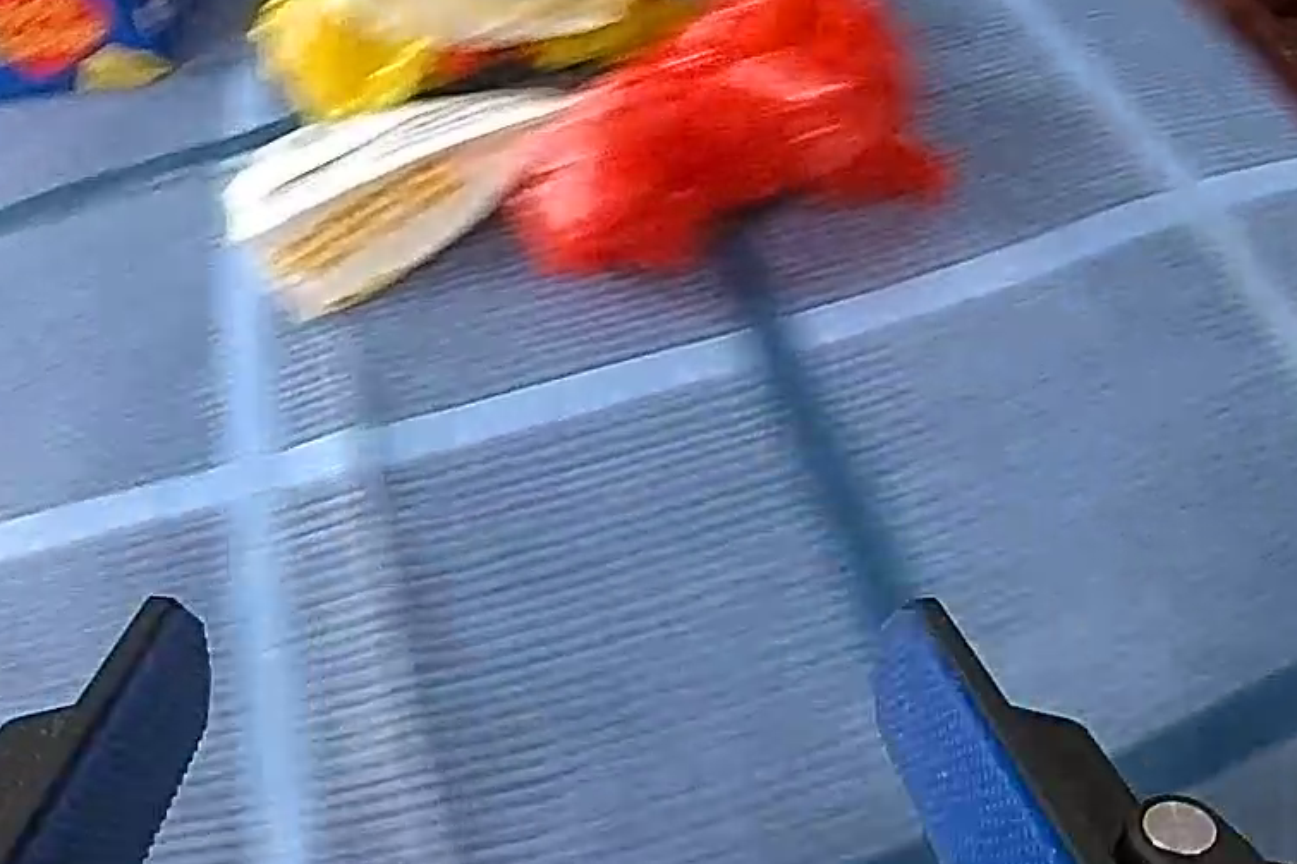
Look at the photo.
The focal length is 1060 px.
Toward which side of the frame must the blue checked cloth at x=365, y=586 be moved to get to the red plastic bag at x=718, y=129? Say left or right.

Right.

Which way sideways should the flat paper wrapper move so that it sits halfway across the photo horizontally?

Right.

To be placed on the flat paper wrapper, does the blue checked cloth at x=365, y=586 have to go down or up in the frame?

Up.

Is the blue checked cloth at x=365, y=586 down or up from the red plastic bag at x=718, y=129, going by the image?

Down.

